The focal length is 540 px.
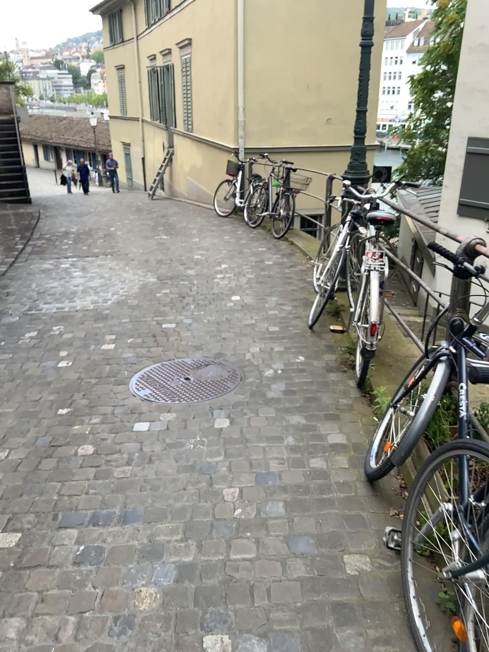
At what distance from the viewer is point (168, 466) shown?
2.49 meters

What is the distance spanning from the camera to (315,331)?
4172 millimetres

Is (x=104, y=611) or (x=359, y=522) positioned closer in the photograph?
(x=104, y=611)

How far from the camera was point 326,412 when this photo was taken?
2934 mm

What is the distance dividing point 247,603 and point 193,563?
26 cm

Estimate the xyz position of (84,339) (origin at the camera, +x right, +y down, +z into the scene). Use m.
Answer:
(-1.22, 0.15, 4.16)

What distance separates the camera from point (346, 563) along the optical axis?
1.89 meters

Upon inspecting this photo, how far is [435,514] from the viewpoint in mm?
1874

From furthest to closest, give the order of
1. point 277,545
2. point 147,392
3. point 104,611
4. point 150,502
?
point 147,392
point 150,502
point 277,545
point 104,611

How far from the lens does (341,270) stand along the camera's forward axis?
415cm

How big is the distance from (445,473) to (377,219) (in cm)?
158

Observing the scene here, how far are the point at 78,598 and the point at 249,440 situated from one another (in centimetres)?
111

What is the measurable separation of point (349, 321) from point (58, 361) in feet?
7.04

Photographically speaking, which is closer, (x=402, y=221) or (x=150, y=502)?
(x=150, y=502)

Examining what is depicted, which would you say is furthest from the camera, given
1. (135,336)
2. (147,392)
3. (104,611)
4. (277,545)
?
(135,336)

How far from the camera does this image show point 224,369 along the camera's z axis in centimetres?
354

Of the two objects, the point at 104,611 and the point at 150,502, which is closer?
the point at 104,611

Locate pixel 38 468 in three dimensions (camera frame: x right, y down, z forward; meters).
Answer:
(-0.94, 0.69, 2.50)

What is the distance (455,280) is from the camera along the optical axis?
212cm

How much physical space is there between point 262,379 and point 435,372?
140 cm

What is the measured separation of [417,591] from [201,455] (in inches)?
44.7

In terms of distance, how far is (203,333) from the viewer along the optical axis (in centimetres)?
420

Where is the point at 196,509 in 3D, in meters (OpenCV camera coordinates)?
(-0.19, 0.77, 2.19)
